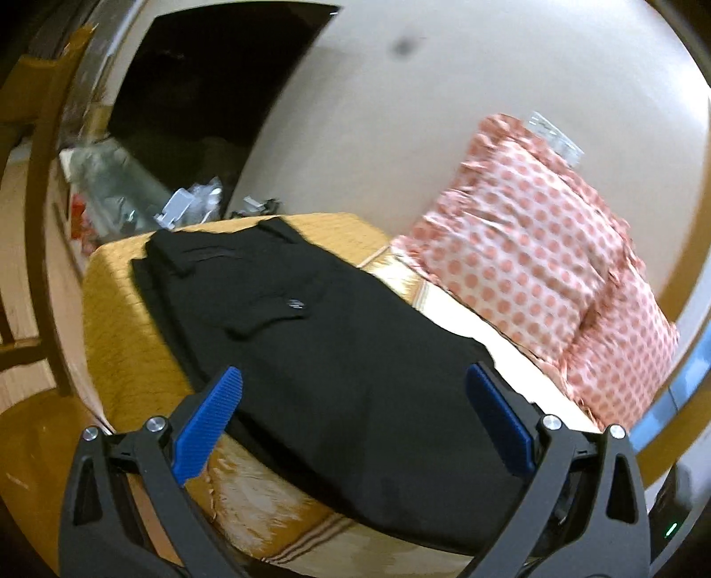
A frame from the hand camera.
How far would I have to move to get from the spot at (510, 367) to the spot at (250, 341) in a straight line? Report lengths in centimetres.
about 41.2 centimeters
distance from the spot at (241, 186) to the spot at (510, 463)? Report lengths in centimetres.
about 91.2 centimeters
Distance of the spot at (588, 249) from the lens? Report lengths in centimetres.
about 44.1 centimeters
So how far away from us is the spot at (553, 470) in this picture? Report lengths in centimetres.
about 4.2 centimeters
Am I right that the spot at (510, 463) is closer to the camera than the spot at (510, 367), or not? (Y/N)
Y
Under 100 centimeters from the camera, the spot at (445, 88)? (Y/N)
Y
